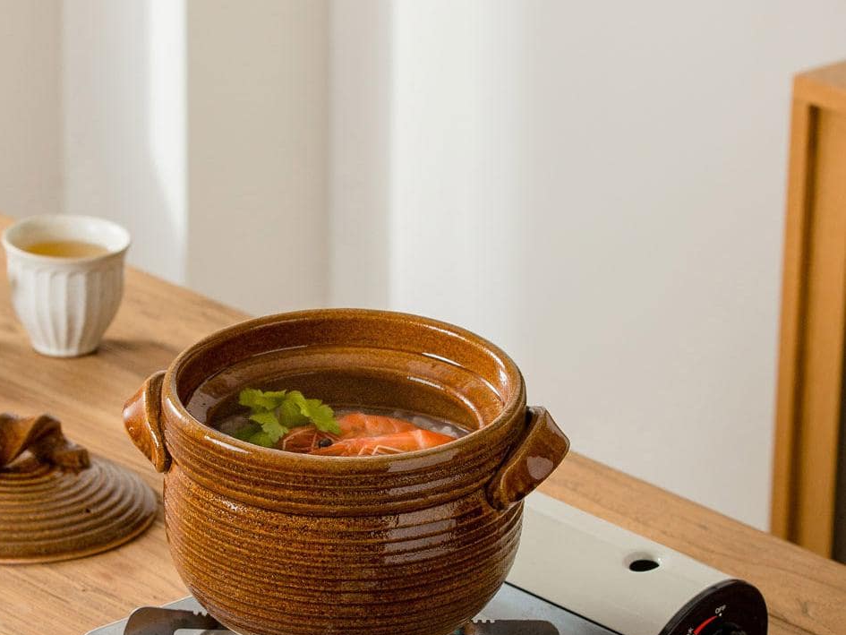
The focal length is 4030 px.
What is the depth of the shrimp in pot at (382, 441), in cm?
235.2
